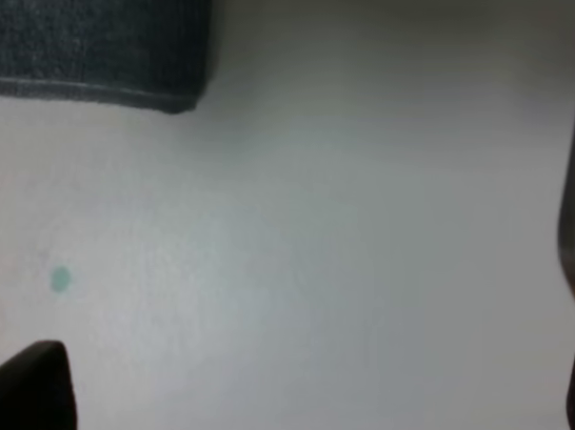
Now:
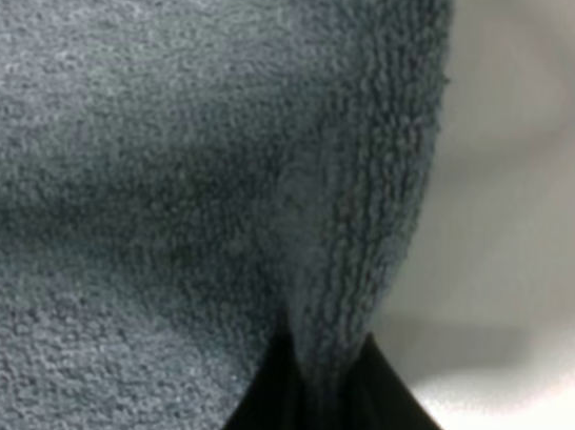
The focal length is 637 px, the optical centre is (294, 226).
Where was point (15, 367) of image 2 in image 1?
out of view
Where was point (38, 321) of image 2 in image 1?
out of view
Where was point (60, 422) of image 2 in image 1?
out of view
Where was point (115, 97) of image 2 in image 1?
out of view
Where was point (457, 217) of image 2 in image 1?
out of view
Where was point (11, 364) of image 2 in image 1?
out of view
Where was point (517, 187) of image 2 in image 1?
out of view
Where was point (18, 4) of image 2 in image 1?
out of view
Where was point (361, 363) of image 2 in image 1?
on the gripper
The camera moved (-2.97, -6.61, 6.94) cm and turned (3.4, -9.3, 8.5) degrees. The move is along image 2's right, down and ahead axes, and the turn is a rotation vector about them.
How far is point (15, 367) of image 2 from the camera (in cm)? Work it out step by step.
Match in image 1: out of view, so can't triangulate
Depth: about 11.3 cm
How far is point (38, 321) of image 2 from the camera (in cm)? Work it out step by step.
Match in image 1: out of view, so can't triangulate
Depth: about 11.3 cm
